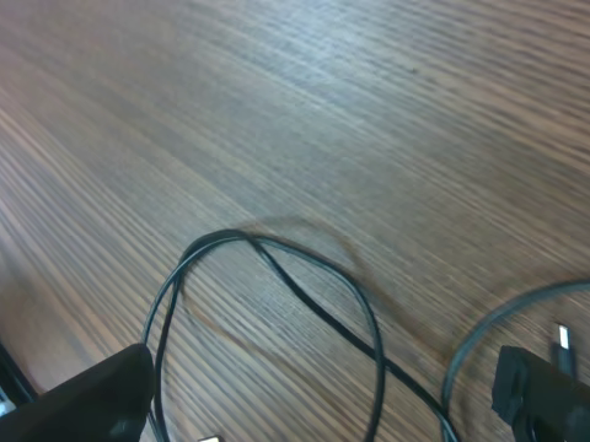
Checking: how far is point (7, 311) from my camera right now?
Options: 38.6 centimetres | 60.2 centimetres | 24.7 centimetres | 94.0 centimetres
38.6 centimetres
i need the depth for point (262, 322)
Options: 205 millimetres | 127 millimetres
205 millimetres
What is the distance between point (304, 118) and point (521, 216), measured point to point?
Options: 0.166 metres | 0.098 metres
0.098 metres
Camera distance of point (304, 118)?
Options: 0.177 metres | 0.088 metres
0.177 metres
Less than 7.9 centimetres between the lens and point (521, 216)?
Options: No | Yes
No
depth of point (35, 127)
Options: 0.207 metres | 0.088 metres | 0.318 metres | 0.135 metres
0.318 metres
